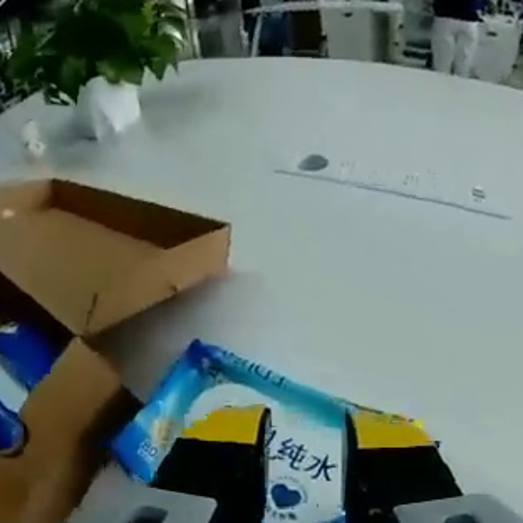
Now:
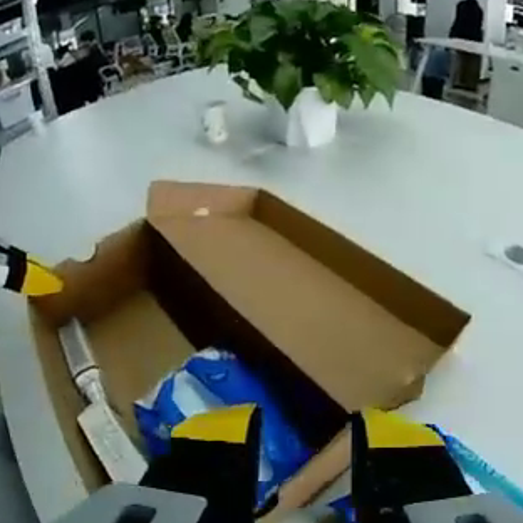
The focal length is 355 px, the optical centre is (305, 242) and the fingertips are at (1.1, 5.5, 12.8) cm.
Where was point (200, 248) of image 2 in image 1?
out of view
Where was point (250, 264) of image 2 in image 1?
[38, 242]
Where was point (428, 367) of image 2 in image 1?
[178, 283]
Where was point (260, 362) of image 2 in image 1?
[42, 323]
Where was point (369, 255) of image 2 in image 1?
[138, 202]
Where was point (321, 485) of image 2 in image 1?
[95, 413]
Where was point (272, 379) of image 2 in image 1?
[52, 333]
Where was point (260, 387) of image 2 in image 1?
[43, 342]
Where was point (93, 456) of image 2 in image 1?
out of view
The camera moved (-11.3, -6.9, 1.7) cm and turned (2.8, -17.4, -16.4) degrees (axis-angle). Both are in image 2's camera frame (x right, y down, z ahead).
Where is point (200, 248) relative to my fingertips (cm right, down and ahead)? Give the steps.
In image 1: out of view, so can't triangulate
Depth ≈ 32.0 cm
Right of the camera ≈ -9.8 cm
Down from the camera ≈ 0.6 cm
From the fingertips = (right, down, depth) - fingertips = (-9.8, 0.6, 32.0) - (1.1, 5.5, 12.8) = (-10.9, -4.9, 19.2) cm
Would the fingertips close on that exact spot? no
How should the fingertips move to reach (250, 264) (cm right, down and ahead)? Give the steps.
In image 1: (38, 242)
Lens distortion: too large to triangulate
Depth ≈ 33.0 cm
Right of the camera = (x - centre x) × depth / focal length = (250 - 305) × 33.0 / 355 = -5.1 cm
Down from the camera = (y - centre y) × depth / focal length = (264 - 242) × 33.0 / 355 = 2.0 cm
From the fingertips = (right, down, depth) - fingertips = (-5.1, 2.0, 33.0) - (1.1, 5.5, 12.8) = (-6.2, -3.5, 20.2) cm
Would the fingertips close on that exact spot? no
